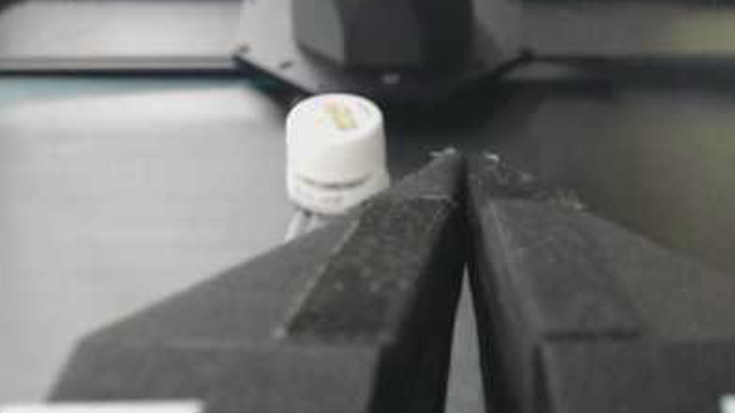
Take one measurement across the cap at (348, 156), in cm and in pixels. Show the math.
Physical size ≈ 3.1 cm
Opposite edges: (285, 156), (386, 156)
Size in the image = 386 − 285 = 101 px
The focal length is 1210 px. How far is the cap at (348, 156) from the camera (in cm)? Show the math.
Distance from the camera = focal length × physical size / size in the image = 1210 × 3.1 / 101 = 37.1 cm
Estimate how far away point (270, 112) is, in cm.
78.7
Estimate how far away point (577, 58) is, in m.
0.862
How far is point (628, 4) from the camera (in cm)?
94.6
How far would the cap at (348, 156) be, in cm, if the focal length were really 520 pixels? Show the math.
Distance from the camera = focal length × physical size / size in the image = 520 × 3.1 / 101 = 16.0 cm
